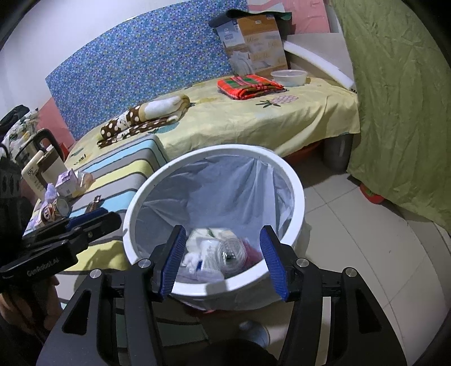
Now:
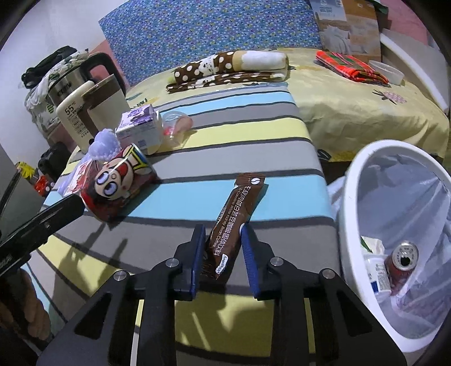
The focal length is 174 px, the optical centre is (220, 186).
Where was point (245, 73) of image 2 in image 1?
[150, 121]
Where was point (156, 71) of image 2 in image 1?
[95, 125]
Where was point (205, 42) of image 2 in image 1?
[131, 92]
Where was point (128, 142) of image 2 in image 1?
[61, 192]
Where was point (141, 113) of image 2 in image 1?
[67, 175]
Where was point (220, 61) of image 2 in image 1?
[131, 116]
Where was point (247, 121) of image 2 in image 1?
[117, 169]
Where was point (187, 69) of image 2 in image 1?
[109, 126]
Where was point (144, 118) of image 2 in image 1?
[67, 178]
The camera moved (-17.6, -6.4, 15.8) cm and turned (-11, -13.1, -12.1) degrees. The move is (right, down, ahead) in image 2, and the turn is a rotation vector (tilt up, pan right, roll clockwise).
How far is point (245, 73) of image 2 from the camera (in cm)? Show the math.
In image 1: (150, 121)
Lens distortion: too large to triangulate
Depth ≈ 54.4 cm
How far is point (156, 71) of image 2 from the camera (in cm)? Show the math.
In image 1: (95, 125)
Lens distortion: too large to triangulate
Depth ≈ 114.1 cm
